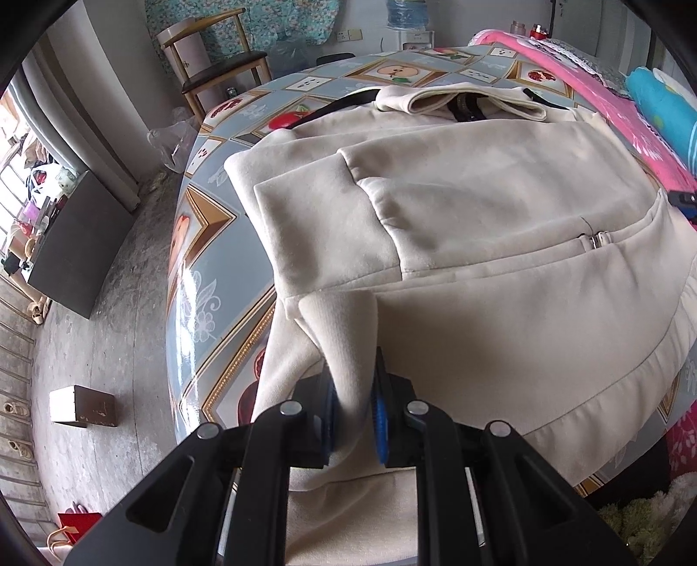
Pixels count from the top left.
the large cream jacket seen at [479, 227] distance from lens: 14.7 centimetres.
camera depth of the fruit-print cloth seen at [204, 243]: 19.6 centimetres.
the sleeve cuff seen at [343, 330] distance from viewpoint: 9.1 centimetres.
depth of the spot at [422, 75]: 30.5 centimetres.
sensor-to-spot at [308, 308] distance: 9.2 centimetres.
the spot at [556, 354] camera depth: 11.1 centimetres.
